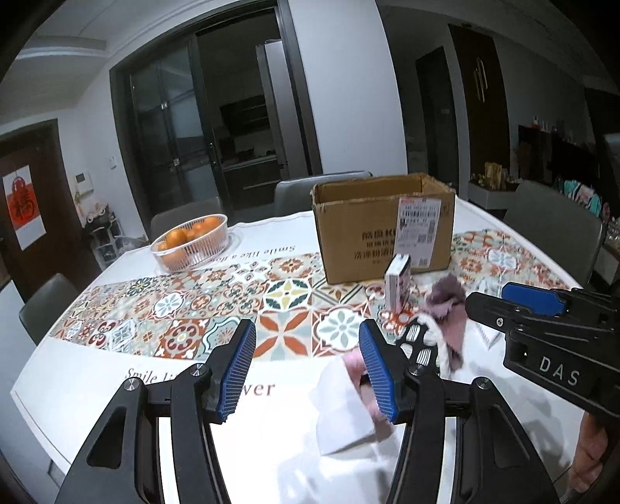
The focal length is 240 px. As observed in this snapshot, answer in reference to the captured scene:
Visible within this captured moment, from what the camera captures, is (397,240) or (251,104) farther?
(251,104)

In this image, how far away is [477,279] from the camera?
0.349 m

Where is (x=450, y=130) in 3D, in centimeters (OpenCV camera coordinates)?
(178.0, -165.3, 222.8)

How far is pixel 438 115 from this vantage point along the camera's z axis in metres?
2.384

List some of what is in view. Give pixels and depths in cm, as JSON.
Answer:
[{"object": "patterned table runner", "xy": [174, 310], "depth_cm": 43.3}, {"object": "open cardboard box", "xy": [384, 227], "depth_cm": 35.3}]

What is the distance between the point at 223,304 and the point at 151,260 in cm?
49.4

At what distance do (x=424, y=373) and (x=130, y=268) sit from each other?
0.929 m

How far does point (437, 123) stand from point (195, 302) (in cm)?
349.1

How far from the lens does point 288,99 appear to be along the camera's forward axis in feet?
4.416

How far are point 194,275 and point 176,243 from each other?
0.136 metres

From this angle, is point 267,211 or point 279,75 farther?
point 267,211

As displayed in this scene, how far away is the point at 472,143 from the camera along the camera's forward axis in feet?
6.128

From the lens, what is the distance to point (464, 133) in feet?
6.358

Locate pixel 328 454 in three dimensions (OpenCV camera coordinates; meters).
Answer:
(0.021, 0.187, 0.179)

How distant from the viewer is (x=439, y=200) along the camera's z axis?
1.053 ft

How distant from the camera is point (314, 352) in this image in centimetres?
30.0

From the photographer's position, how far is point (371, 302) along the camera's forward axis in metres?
0.365

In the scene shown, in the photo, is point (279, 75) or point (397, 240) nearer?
point (397, 240)
